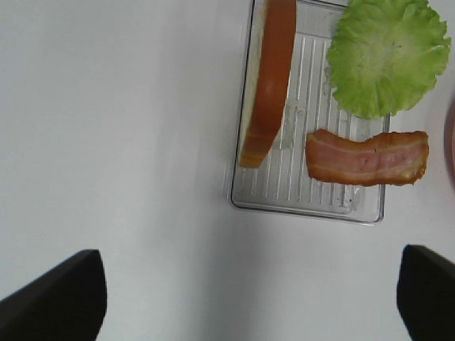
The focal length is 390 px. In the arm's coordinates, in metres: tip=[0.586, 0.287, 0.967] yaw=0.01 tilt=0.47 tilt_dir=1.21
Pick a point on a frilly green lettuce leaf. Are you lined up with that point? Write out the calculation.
Frilly green lettuce leaf: pixel (389, 51)
Spot straight below the gripper: (199, 225)
Gap right in the image ≈ 0.158 m
Gap up in the image ≈ 0.155 m
Image right, in the arm's axes = (cos(yaw), sin(yaw)) = (cos(0.01), sin(0.01)) = (1.000, 0.010)
Image up, in the arm's axes = (-sin(yaw), cos(yaw)) = (-0.010, 1.000)
Move = gap right · image right + gap up · image up = 0.158 · (1.000, 0.010) + 0.155 · (-0.010, 1.000) = (0.156, 0.157) m
Target = tip + move = (0.586, 0.287) + (0.156, 0.157) = (0.742, 0.444) m
Distance to move = √(0.156² + 0.157²) = 0.221 m
Lined up (within 0.02 m)? 0.221 ≥ 0.02, so no
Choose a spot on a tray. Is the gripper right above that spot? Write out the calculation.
Tray: pixel (280, 186)
Spot straight below the gripper: (199, 225)
Gap right in the image ≈ 0.075 m
Gap up in the image ≈ 0.036 m
Image right, in the arm's axes = (cos(yaw), sin(yaw)) = (cos(0.01), sin(0.01)) = (1.000, 0.010)
Image up, in the arm's axes = (-sin(yaw), cos(yaw)) = (-0.010, 1.000)
Move = gap right · image right + gap up · image up = 0.075 · (1.000, 0.010) + 0.036 · (-0.010, 1.000) = (0.075, 0.037) m
Target = tip + move = (0.586, 0.287) + (0.075, 0.037) = (0.661, 0.324) m
Distance to move = √(0.075² + 0.037²) = 0.084 m
Lined up (within 0.02 m)? 0.084 ≥ 0.02, so no
